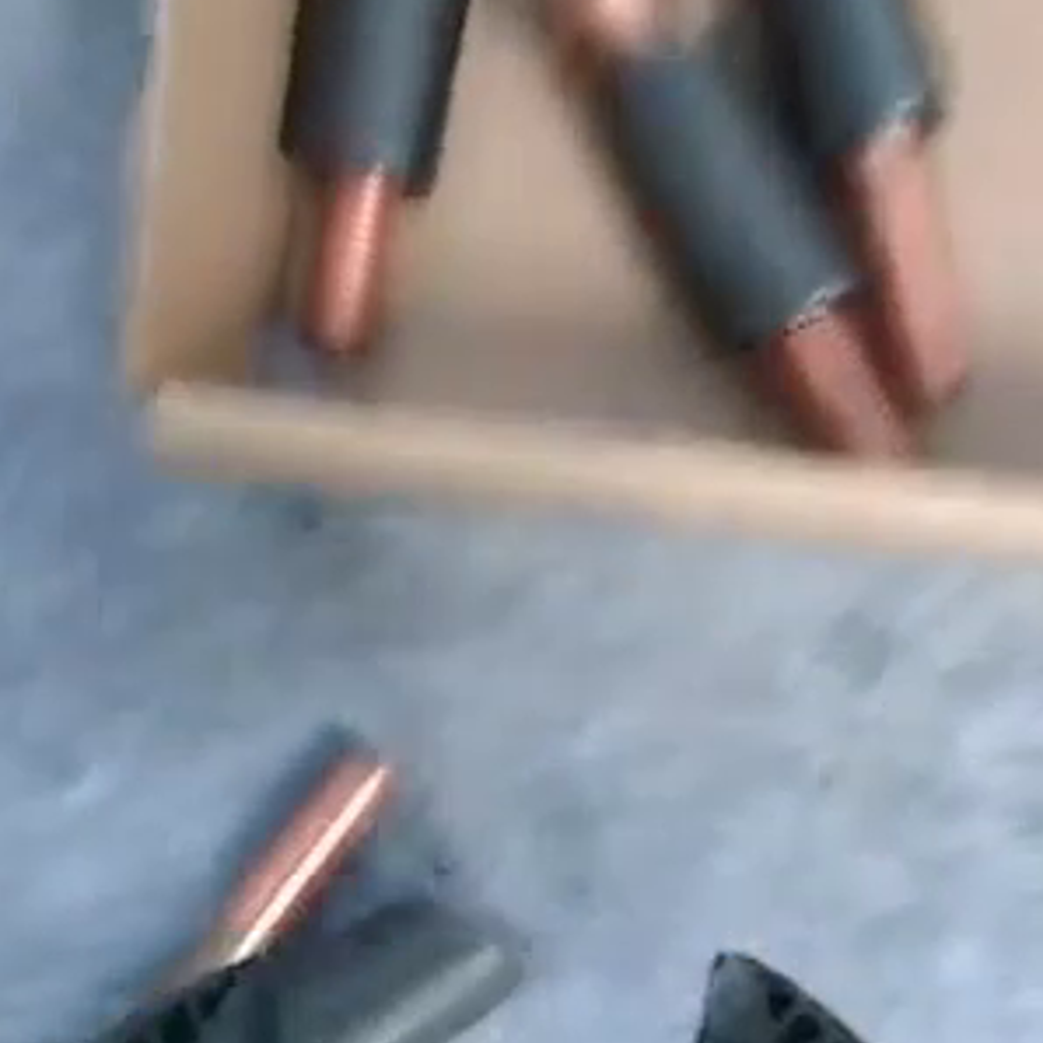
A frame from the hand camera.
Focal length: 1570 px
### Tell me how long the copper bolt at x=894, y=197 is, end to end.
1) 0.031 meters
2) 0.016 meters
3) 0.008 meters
1

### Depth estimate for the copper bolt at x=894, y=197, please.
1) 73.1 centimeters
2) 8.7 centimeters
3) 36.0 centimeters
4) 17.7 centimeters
4

